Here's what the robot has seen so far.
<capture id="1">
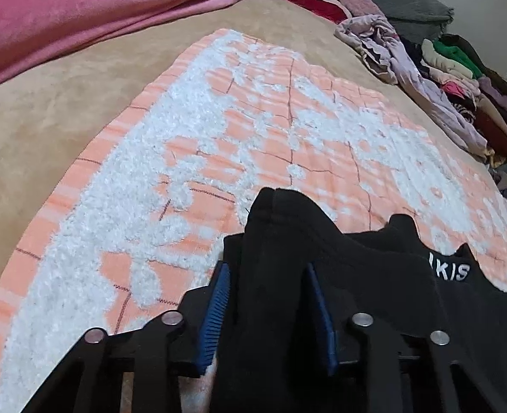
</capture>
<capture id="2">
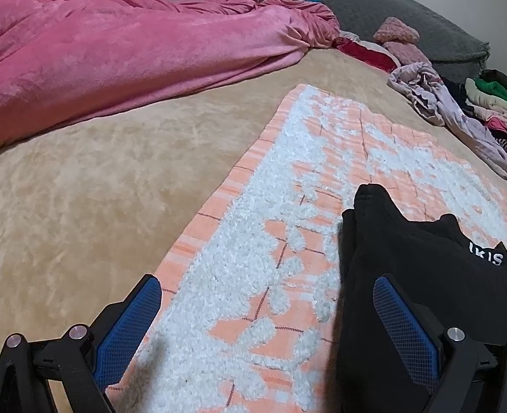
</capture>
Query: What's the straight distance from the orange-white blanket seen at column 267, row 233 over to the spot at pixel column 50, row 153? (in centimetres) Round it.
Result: roughly 27cm
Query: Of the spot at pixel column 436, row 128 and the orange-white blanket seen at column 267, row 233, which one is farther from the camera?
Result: the spot at pixel column 436, row 128
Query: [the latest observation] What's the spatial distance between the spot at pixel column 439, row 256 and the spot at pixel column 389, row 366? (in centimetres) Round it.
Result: roughly 13cm
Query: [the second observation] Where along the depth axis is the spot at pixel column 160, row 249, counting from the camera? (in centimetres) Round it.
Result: roughly 19cm
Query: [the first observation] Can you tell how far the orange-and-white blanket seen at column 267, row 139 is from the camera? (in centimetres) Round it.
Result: roughly 24cm
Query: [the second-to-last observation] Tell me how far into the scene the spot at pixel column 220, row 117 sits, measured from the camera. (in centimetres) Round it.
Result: roughly 24cm
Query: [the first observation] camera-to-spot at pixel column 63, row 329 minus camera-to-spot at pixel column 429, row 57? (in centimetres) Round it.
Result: roughly -120cm
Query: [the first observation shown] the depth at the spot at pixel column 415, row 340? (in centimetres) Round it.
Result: roughly 6cm
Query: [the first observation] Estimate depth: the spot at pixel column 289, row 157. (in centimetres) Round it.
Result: roughly 24cm
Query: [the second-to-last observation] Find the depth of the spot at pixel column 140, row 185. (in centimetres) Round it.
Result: roughly 16cm
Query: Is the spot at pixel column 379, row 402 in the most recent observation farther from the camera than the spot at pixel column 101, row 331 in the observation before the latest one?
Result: yes
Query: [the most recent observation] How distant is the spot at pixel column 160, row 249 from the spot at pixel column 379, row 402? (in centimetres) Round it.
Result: roughly 18cm
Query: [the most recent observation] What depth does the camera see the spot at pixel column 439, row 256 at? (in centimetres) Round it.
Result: roughly 20cm
